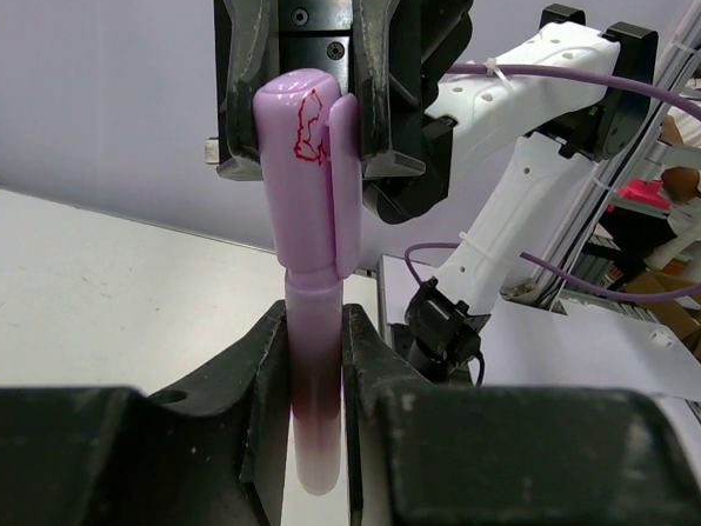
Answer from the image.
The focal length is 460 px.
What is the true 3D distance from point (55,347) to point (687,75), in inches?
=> around 34.3 inches
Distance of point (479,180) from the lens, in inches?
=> around 30.3 inches
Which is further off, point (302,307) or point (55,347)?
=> point (55,347)
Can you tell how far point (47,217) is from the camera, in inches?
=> around 26.9 inches
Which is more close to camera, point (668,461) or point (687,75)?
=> point (668,461)
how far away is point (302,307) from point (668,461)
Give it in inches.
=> around 3.3 inches
